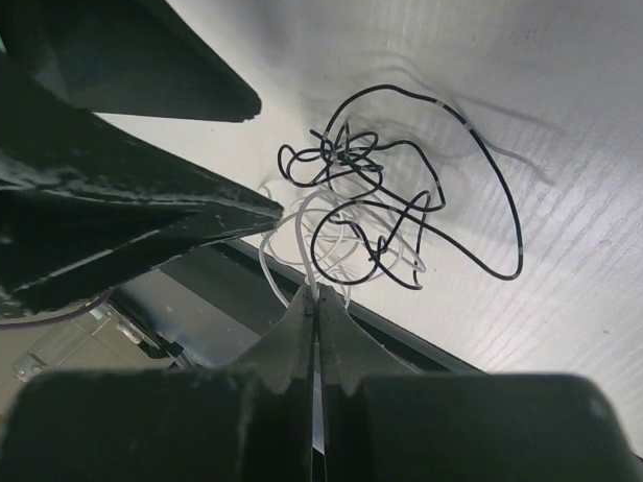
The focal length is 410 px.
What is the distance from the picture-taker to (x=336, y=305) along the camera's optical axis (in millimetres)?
121

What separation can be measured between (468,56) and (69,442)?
0.430 feet

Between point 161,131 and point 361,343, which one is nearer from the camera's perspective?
point 361,343

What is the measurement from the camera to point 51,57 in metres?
0.120

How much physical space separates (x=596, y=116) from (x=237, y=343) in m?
0.479

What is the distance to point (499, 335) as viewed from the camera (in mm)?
205

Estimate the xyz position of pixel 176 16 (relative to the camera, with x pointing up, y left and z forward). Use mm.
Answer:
(68, 44, 123)

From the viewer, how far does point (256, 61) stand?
17.2 cm

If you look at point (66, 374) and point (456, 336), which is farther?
point (456, 336)

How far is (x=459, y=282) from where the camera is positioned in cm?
19.4

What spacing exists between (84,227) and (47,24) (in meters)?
0.058

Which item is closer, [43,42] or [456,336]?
[43,42]

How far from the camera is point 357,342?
0.091 metres

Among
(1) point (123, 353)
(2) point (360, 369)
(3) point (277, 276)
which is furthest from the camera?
(1) point (123, 353)

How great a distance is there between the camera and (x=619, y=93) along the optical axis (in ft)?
0.346

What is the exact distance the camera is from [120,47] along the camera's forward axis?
0.122 m

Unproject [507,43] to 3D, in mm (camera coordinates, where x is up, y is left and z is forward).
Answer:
(55, -52, 113)

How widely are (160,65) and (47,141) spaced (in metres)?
0.074

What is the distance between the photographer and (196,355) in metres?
0.773

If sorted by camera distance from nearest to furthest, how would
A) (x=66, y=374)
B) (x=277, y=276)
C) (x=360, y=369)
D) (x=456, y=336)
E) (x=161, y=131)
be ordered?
(x=66, y=374) < (x=360, y=369) < (x=456, y=336) < (x=161, y=131) < (x=277, y=276)

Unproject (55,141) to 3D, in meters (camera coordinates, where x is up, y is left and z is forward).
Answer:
(0.017, 0.046, 0.070)

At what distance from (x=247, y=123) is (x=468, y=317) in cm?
15.0

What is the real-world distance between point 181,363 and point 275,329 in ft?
2.670
